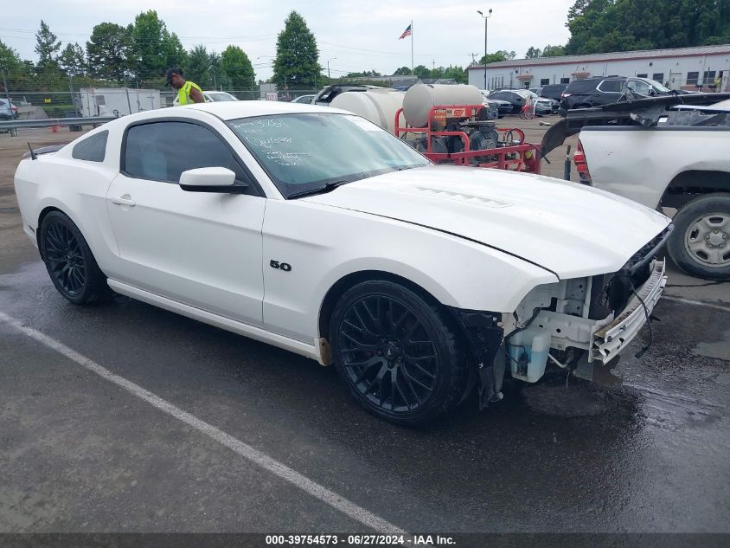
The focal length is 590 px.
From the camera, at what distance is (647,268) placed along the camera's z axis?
3.47 m

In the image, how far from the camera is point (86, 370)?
386cm

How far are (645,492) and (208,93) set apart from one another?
22.2 m

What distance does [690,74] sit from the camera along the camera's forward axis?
53.1 m

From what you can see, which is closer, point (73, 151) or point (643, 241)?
point (643, 241)

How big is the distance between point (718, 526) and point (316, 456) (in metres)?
1.74

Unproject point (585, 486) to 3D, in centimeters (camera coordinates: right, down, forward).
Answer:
(99, 96, 266)

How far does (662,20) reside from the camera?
75528 millimetres

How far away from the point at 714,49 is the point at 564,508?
60.5 metres

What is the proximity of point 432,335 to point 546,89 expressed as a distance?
40056 millimetres

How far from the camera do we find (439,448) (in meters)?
2.94

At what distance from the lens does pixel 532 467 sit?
2.80m

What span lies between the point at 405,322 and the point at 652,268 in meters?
1.66

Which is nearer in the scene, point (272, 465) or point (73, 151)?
point (272, 465)

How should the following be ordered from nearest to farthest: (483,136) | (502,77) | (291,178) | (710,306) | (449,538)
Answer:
(449,538) → (291,178) → (710,306) → (483,136) → (502,77)

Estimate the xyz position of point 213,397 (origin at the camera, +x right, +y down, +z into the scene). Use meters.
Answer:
(-0.90, 0.73, 3.50)

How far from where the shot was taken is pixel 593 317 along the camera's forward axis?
2815 millimetres

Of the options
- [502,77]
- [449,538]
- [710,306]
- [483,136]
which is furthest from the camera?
[502,77]

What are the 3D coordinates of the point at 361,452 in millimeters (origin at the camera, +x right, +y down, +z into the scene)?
(-15, 880, 2928)

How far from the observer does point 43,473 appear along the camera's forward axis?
2.81 m

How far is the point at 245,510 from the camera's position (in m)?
2.54

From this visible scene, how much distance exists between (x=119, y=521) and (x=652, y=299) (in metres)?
2.88
